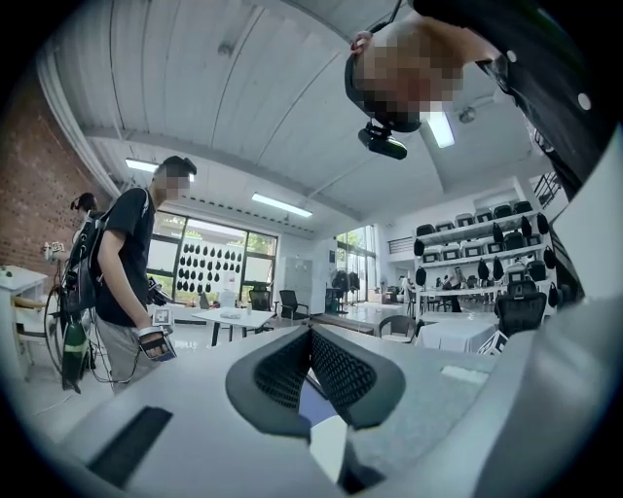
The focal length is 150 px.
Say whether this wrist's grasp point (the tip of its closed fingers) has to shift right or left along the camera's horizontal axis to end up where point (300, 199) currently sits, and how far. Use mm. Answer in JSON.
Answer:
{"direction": "left", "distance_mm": 259}

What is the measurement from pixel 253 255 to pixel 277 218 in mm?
1280

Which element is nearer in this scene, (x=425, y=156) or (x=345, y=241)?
(x=425, y=156)

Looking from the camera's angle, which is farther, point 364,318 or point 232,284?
point 364,318

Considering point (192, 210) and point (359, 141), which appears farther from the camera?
point (192, 210)

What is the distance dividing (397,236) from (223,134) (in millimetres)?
7522

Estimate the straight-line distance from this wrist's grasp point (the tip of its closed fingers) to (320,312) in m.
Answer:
4.618

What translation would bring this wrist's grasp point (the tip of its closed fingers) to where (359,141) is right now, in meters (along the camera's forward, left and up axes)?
(1.478, -0.605, 1.449)

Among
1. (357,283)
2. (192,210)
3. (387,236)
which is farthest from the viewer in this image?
(387,236)

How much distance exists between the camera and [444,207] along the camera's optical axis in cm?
489.1

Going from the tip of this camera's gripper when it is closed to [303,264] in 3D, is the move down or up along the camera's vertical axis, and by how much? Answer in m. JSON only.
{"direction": "down", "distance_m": 0.356}

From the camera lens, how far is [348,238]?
6284 mm

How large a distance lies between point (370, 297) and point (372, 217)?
4799 millimetres

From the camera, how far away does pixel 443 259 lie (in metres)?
1.807

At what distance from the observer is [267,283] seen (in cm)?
423.8

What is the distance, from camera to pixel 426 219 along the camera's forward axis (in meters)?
5.571

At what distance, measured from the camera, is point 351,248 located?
6.334 m

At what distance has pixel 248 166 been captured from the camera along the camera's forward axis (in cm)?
200.1

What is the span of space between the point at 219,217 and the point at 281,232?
185.4cm

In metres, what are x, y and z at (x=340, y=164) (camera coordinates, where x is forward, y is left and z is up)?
(2.042, -0.432, 1.304)

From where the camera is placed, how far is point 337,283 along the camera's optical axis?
5443 millimetres

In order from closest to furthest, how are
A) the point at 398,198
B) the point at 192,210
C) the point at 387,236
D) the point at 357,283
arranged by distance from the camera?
1. the point at 398,198
2. the point at 192,210
3. the point at 357,283
4. the point at 387,236

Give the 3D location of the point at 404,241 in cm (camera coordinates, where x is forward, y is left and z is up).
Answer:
(636.6, -442.8, 40.1)

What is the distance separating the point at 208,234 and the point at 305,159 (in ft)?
10.245

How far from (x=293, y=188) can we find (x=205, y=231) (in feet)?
8.796

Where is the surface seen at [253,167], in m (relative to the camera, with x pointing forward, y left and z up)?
(2.050, 0.914, 1.296)

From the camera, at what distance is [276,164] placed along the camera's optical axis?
2.088 meters
